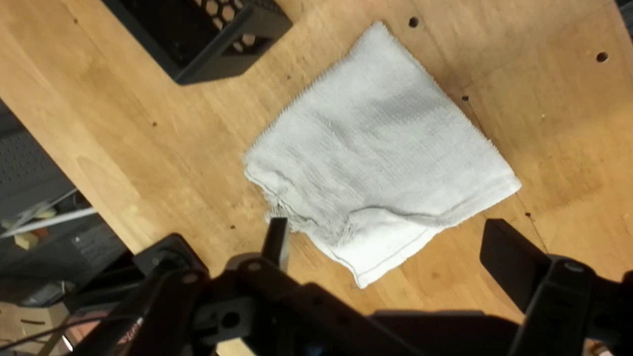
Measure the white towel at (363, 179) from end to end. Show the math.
Actual size: about 20.5 cm
Edges: (306, 232), (451, 101)
Size in the image = sqrt((451 - 306)^2 + (232 - 101)^2) = 195 px
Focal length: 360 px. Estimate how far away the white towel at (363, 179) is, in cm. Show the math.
Distance = focal length * actual size / size in the image = 360 * 20.5 / 195 = 37.8 cm
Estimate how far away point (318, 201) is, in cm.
40.3
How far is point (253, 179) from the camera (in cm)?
40.6
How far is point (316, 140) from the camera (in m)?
0.377
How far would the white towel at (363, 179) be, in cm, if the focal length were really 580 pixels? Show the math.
Distance = focal length * actual size / size in the image = 580 * 20.5 / 195 = 61.0 cm
